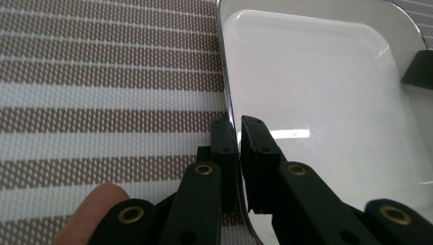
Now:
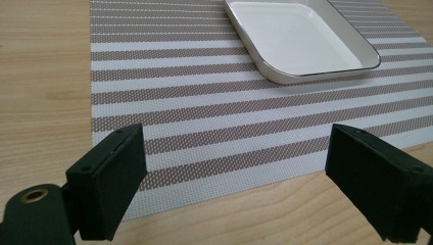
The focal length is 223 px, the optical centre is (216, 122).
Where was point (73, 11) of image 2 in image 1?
out of view
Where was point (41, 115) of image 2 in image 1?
out of view
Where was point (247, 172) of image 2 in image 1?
out of view
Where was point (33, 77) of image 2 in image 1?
out of view
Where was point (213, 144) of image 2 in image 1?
out of view
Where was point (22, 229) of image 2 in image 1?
on the gripper
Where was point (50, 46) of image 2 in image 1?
out of view
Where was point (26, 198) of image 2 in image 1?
on the gripper
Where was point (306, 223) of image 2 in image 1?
out of view
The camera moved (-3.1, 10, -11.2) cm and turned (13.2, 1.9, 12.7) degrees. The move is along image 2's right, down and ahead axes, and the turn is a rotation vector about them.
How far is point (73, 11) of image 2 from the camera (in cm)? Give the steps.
Same point in image 1: out of view, so can't triangulate
Depth by eye ~ 20.5 cm
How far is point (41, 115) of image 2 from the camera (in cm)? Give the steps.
Same point in image 1: out of view, so can't triangulate
Depth by eye ~ 14.6 cm
